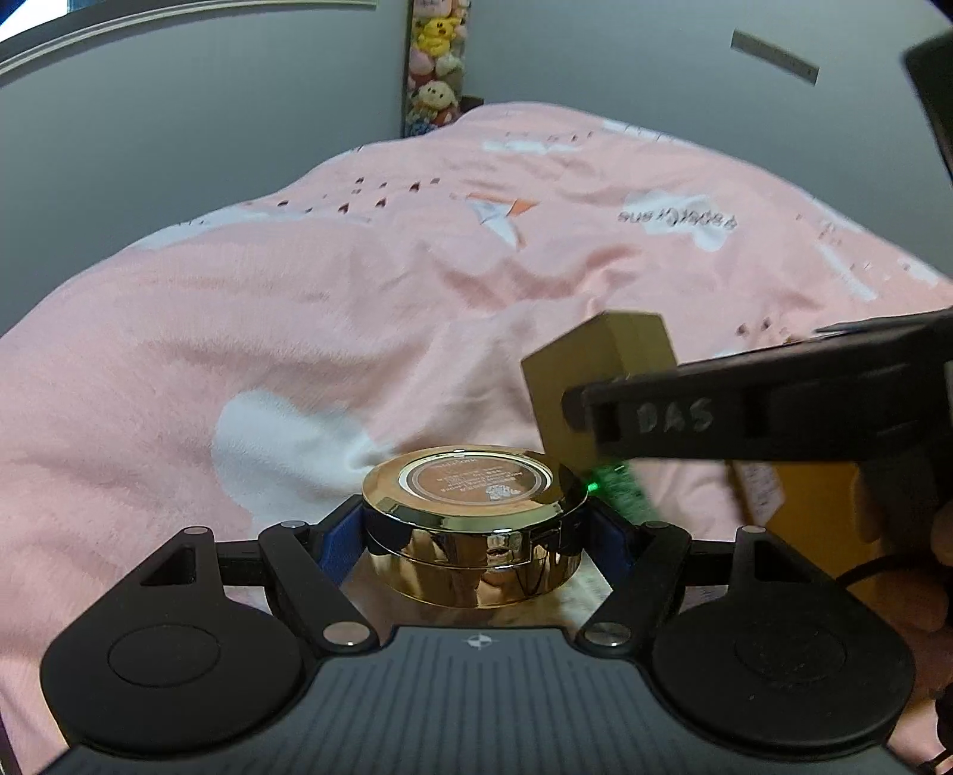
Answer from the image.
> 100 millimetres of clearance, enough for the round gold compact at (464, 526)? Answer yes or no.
Yes.
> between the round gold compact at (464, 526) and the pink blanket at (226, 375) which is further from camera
The pink blanket.
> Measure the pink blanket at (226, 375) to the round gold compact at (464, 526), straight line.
Approx. 115 millimetres.
